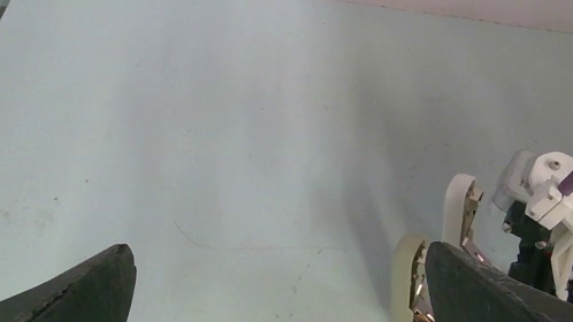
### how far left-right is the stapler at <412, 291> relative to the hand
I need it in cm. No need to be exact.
Right 10 centimetres.

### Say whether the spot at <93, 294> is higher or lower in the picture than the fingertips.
Lower.

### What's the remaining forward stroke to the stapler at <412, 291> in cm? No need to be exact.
10 centimetres.

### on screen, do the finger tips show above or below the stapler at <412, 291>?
Above.

